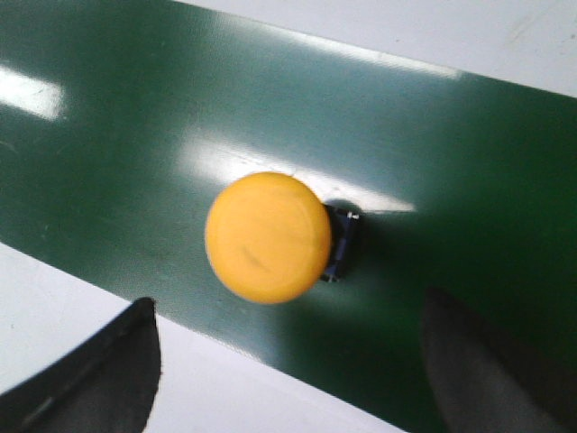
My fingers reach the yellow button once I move 0.7 cm to the left, 1.9 cm up and 1.8 cm forward.
